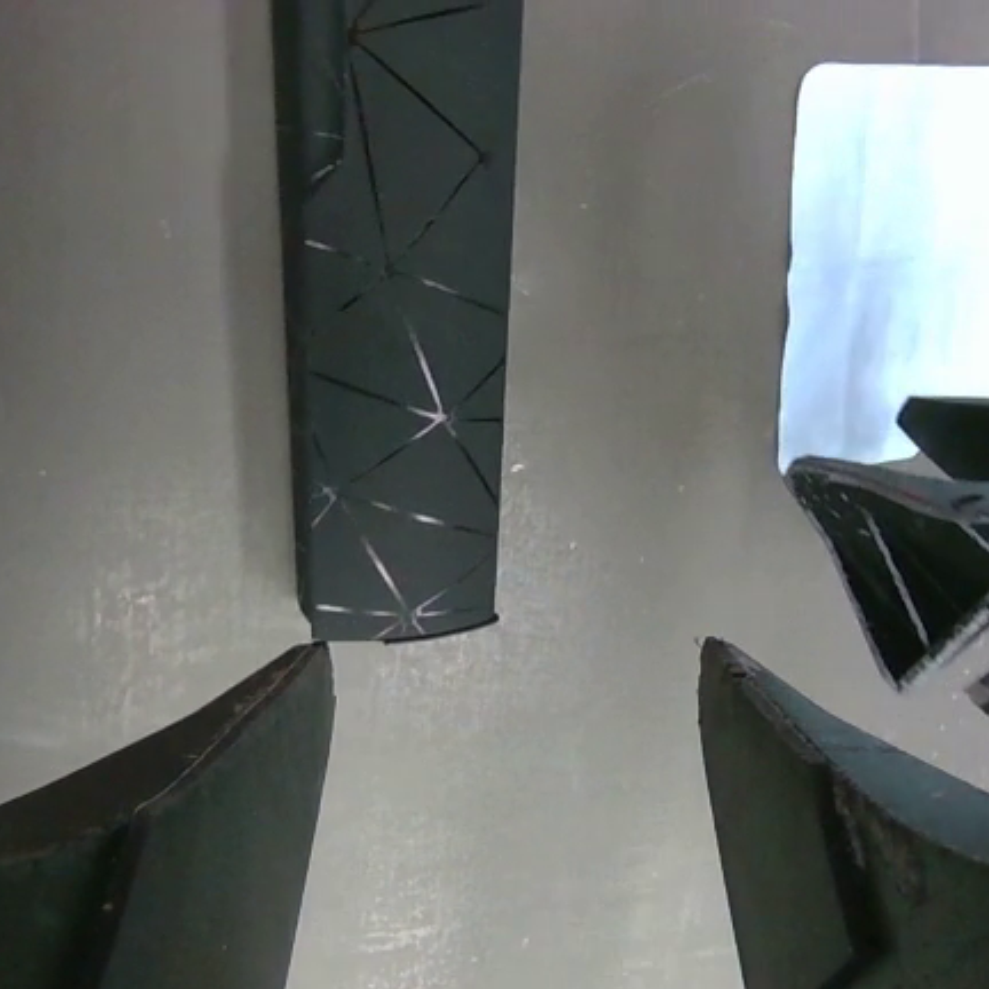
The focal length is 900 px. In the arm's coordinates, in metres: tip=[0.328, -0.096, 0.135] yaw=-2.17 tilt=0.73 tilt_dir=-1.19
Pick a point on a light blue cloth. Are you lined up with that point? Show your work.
Light blue cloth: at (935, 172)
Where the gripper would land if it went straight down: (360, 540)
Gap right in the image: about 0.220 m
Gap up in the image: about 0.100 m
Image right, in the arm's axes = (cos(yaw), sin(yaw)) = (cos(-2.17), sin(-2.17)) = (-0.564, -0.826)
Image up, in the arm's axes = (-sin(yaw), cos(yaw)) = (0.826, -0.564)
Move = gap right * image right + gap up * image up = 0.220 * (-0.564, -0.826) + 0.100 * (0.826, -0.564) = (-0.041, -0.238) m
New position = tip + move = (0.328, -0.096) + (-0.041, -0.238) = (0.287, -0.334) m
Length of the move = sqrt((-0.041)^2 + (-0.238)^2) = 0.242 m
Lined up (within 0.02 m)? 0.242 >= 0.02, so no
